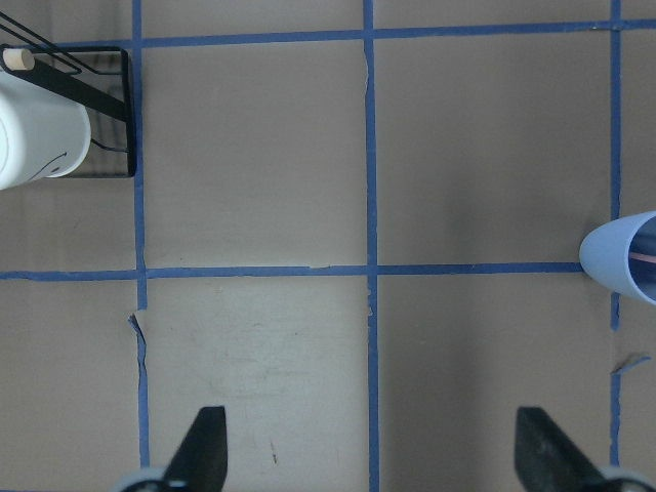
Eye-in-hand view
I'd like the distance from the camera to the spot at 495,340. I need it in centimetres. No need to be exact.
about 48 centimetres
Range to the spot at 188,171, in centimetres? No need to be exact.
about 49 centimetres
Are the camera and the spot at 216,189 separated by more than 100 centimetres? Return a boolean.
false
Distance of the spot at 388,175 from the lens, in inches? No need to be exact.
about 19 inches
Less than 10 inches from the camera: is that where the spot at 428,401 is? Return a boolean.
false
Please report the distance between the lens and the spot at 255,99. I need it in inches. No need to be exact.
about 19 inches
